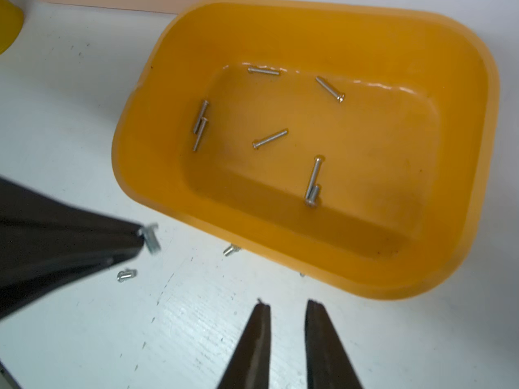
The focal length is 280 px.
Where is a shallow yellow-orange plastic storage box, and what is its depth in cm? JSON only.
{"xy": [405, 140], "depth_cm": 21.5}
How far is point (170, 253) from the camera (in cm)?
24.2
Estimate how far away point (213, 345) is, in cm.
21.2
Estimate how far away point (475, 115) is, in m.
0.161
